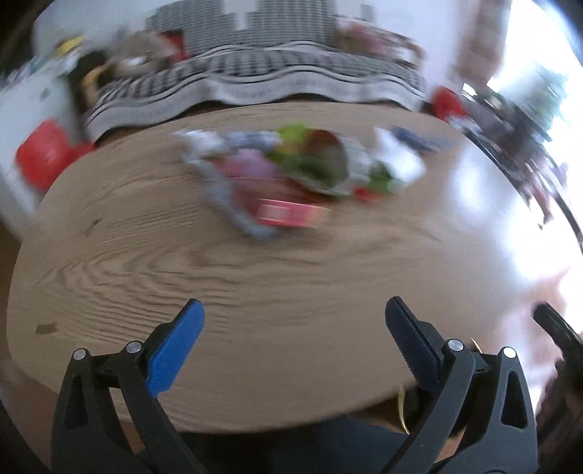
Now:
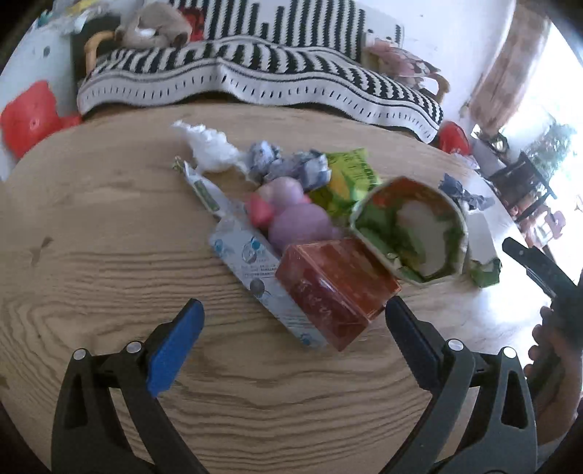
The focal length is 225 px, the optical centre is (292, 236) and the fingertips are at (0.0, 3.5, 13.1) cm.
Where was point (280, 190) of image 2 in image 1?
[244, 157]
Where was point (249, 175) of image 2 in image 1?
[231, 153]
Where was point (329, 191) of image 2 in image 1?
[282, 153]
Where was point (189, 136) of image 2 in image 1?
[189, 140]
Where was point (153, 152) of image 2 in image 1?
[165, 154]
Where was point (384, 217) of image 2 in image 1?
[313, 160]
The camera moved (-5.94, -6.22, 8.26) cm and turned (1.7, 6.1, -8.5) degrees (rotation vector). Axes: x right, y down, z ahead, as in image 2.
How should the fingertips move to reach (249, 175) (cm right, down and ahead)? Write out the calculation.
In image 1: (231, 153)
Lens distortion: too large to triangulate
Depth by eye ≈ 20.1 cm
Right of the camera ≈ -4.0 cm
Down from the camera ≈ -5.7 cm
Offset = (right, down, depth) − fingertips = (-4.0, -5.7, 20.1) − (0.0, 3.5, 13.1) = (-4.0, -9.2, 7.0) cm
If I closed now, would that point be between the fingertips? no
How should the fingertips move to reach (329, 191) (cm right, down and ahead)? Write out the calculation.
In image 1: (282, 153)
Lens distortion: small
Without the rotation = (282, 153) rotated by (-1.7, -6.1, 8.5) degrees = (270, 158)
Parallax in x = 270 − 329 = -59 px
Pixels from centre = 270 − 292 = -22 px
Depth = (focal length × move right − pixels from centre × move ahead) ÷ parallax = (225 × (-5.94) − (-22) × 8.26) ÷ (-59) = (-1336.5 − (-181.72)) ÷ (-59) = -1154.78 ÷ (-59) = 19.6 cm
Right of the camera = (x − centre x) × depth ÷ focal length = (329 − 292) × 19.6 ÷ 225 = 3.2 cm
Down from the camera = (y − centre y) × depth ÷ focal length = (191 − 236) × 19.6 ÷ 225 = -3.9 cm
Offset = (right, down, depth) − fingertips = (3.2, -3.9, 19.6) − (0.0, 3.5, 13.1) = (3.2, -7.4, 6.5) cm
If I closed now, would that point be between the fingertips? no
